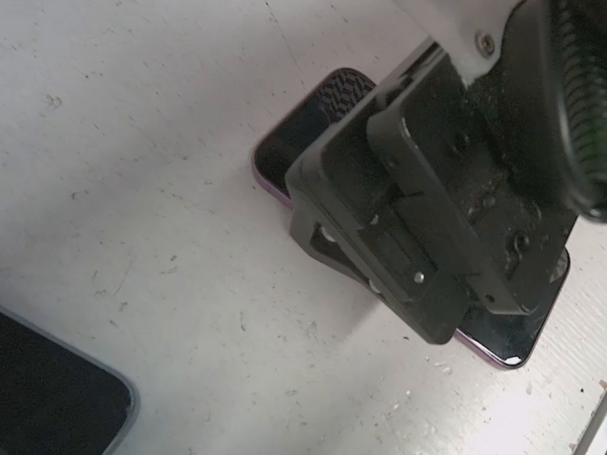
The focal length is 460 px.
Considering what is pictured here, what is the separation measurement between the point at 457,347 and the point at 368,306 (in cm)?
4.3

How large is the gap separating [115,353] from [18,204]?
61 mm

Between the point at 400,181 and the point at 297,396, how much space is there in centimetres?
10.8

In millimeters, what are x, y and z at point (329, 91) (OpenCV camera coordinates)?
(15, -60, 229)

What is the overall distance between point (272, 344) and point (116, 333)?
0.167 ft

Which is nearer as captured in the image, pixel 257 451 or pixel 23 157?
pixel 257 451

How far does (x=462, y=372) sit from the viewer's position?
0.188 metres

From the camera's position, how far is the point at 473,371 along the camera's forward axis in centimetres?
18.9

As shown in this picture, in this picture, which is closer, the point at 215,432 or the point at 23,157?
the point at 215,432

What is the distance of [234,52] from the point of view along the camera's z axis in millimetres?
237

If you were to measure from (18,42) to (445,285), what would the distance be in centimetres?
19.4

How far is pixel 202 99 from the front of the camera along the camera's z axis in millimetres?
226

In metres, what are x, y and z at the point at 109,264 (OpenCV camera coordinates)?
(-0.064, 0.014, 0.199)

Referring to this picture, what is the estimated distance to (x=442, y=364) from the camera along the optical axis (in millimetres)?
189

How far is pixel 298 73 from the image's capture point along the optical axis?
236mm

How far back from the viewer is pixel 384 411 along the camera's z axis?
182 mm

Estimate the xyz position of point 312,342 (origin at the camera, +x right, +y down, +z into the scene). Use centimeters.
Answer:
(0.5, 4.4, 19.1)

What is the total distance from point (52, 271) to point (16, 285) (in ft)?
0.033

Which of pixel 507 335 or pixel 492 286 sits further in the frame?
pixel 507 335

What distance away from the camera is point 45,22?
0.767 ft

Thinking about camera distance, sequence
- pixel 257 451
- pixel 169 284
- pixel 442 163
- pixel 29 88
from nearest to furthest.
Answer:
pixel 442 163, pixel 257 451, pixel 169 284, pixel 29 88

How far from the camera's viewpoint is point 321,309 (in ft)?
0.642

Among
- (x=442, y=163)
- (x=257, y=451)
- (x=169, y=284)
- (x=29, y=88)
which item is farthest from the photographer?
(x=29, y=88)
